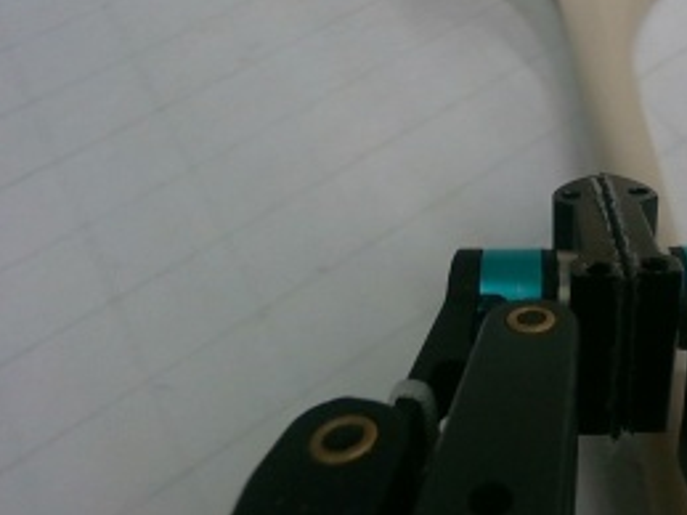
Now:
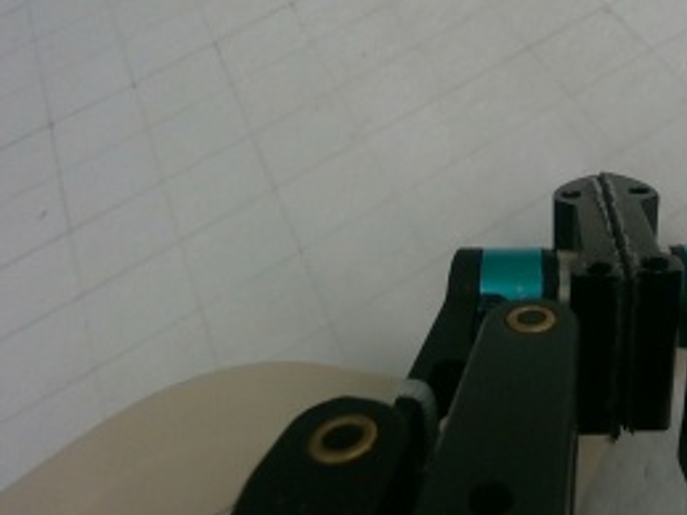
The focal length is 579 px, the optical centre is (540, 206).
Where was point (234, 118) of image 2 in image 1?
[112, 39]
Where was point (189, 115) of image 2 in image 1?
[59, 35]
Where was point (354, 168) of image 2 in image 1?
[246, 90]
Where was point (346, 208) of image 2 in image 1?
[239, 128]
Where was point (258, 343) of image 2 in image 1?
[151, 258]
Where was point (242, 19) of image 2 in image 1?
out of view
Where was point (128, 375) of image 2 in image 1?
[6, 295]
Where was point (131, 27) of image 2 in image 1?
out of view
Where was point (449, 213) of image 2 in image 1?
[344, 132]
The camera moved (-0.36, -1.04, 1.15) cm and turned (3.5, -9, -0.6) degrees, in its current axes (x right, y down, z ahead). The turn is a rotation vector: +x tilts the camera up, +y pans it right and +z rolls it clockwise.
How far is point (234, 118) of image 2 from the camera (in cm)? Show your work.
Same point in image 1: (112, 39)
Lens distortion: small
Corrected for the turn = (112, 39) rotated by (-3.5, 9, 0.6) degrees = (245, 87)
Parallax in y = 87 - 118 = -31 px
Pixels from centre = 87 - 206 = -119 px
Depth = (focal length * move down - pixels from centre * move ahead) / parallax = (579 * (-1.04) - (-119) * 1.15) / (-31) = (-602.16 - (-136.85)) / (-31) = -465.31 / (-31) = 15.0 cm
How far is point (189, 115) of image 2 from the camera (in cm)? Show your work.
Same point in image 1: (59, 35)
Lens distortion: small
Corrected for the turn = (59, 35) rotated by (-3.5, 9, 0.6) degrees = (203, 85)
Parallax in y = 85 - 115 = -30 px
Pixels from centre = 85 - 206 = -121 px
Depth = (focal length * move down - pixels from centre * move ahead) / parallax = (579 * (-1.04) - (-121) * 1.15) / (-30) = (-602.16 - (-139.15)) / (-30) = -463.01 / (-30) = 15.4 cm
